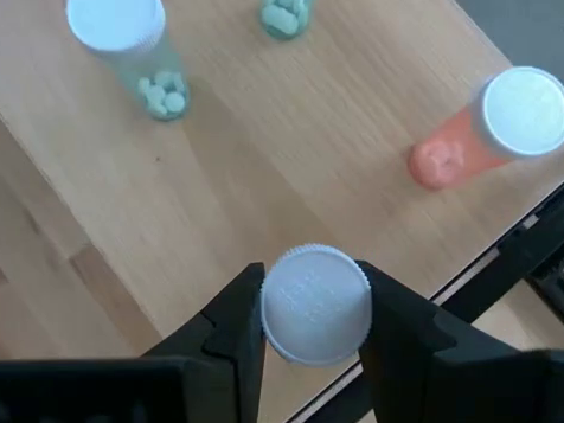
(1) Which one is less deep in the scene, the spot at (x=130, y=258) or the spot at (x=306, y=300)?
Solution: spot at (x=306, y=300)
(2) What depth would a depth sensor at the camera report for the spot at (x=141, y=286), in inches? Number only.
Solution: 6.2
(3) How much distance separates the camera from the spot at (x=315, y=218), in inches? Number only.
Solution: 6.5
(4) I'd like to know the distance between the spot at (x=315, y=218) and the spot at (x=141, y=286). Give it in inches. Number only.
Solution: 3.1
(5) The spot at (x=71, y=96) and the spot at (x=468, y=293): which one is nearer to the camera?
Solution: spot at (x=468, y=293)
(6) Depth to the spot at (x=128, y=287), please. Give it in inches. Number only.
Solution: 6.2
(7) How much is the distance from the spot at (x=468, y=293) to the spot at (x=306, y=300), in inches? Number only.
Solution: 2.9
(8) Please estimate how far the spot at (x=130, y=258) lies from the spot at (x=128, y=287). Give it in inches. Number only.
Solution: 0.5
